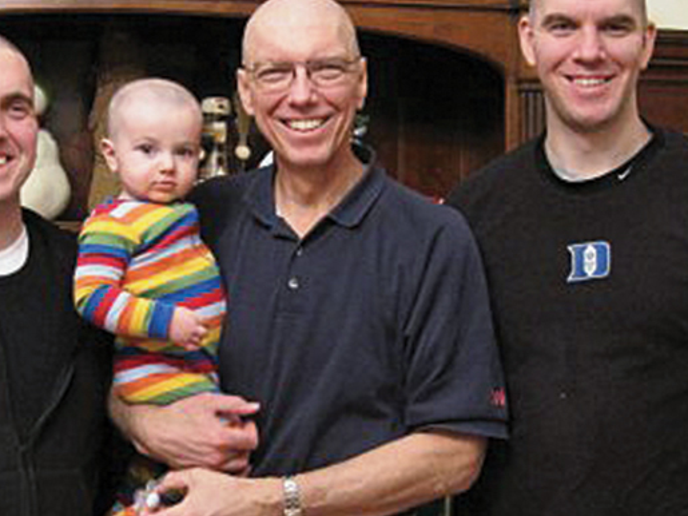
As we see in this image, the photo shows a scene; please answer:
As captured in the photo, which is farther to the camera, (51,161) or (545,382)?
(51,161)

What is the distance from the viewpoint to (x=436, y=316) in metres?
1.58

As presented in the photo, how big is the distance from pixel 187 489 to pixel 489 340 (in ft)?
1.45

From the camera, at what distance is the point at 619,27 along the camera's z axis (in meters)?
1.68

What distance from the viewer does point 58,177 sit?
243 centimetres

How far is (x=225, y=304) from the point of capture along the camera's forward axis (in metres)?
1.63

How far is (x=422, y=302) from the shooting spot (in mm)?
1576

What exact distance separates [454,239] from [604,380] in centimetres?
27

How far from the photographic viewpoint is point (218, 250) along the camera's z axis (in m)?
1.68

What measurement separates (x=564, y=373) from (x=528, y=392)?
6 cm

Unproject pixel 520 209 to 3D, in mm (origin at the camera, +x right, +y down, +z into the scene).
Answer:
(247, -67, 1730)

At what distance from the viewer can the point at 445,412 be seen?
61.1 inches

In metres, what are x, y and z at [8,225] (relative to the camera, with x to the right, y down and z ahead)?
(-0.44, -0.04, 1.58)

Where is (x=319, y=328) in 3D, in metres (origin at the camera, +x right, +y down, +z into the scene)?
(-0.03, 0.09, 1.57)

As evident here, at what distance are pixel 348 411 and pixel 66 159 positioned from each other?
1.26m

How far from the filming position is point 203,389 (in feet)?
5.27

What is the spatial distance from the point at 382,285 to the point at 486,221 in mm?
246

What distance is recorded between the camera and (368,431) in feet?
5.16

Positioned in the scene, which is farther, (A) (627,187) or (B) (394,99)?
(B) (394,99)

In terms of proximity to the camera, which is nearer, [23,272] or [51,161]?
[23,272]

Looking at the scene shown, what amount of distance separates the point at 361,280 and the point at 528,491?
376 millimetres
